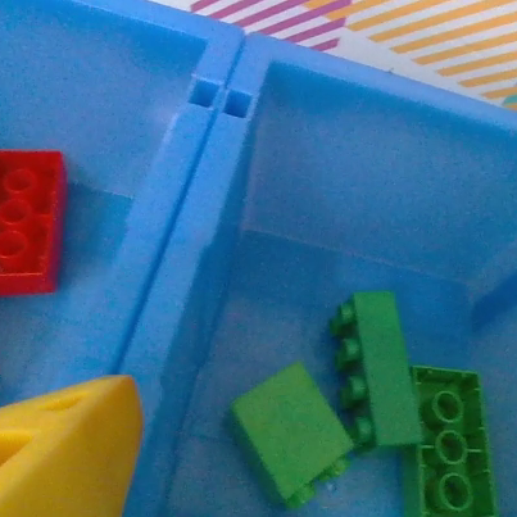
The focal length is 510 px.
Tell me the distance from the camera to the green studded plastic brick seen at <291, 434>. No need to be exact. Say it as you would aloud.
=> nineteen centimetres
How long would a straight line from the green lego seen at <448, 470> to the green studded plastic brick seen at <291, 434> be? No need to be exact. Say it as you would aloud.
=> seven centimetres
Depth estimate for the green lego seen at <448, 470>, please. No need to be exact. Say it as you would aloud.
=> twenty centimetres
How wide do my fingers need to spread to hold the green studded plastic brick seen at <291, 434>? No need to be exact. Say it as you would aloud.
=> three centimetres
